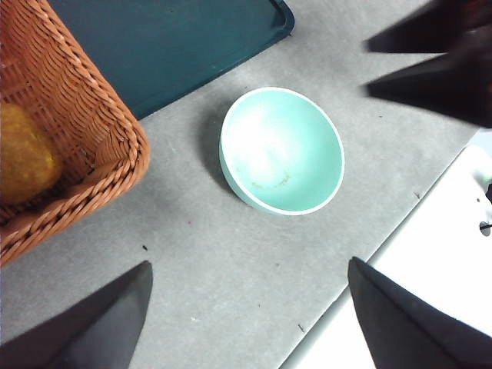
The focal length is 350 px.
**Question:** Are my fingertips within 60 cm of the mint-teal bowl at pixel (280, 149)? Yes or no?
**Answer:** Yes

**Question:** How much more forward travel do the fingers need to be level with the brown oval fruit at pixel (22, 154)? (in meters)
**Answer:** 0.118

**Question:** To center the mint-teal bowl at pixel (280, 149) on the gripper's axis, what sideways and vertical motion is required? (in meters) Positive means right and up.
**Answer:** [0.030, -0.024]

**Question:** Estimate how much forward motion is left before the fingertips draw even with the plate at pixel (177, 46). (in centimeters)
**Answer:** 27.9

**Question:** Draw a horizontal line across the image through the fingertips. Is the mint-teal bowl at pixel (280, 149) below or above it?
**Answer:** Above

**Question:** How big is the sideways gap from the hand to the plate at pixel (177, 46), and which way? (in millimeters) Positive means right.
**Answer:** -76

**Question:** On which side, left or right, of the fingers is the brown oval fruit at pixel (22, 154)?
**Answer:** left

